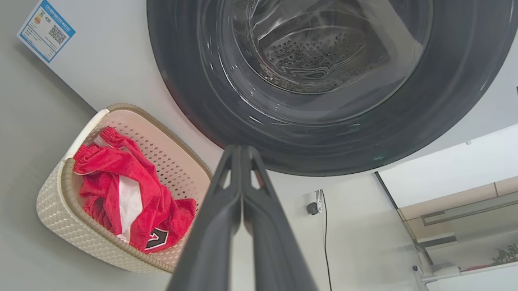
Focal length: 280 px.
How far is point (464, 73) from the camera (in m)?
0.324
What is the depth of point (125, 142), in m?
0.441
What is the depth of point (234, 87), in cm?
42.3
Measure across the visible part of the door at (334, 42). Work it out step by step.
Real size ~ 42.0 cm
Edge pixels: (151, 42), (512, 42)
Apparent size = 512 - 151 = 361 px
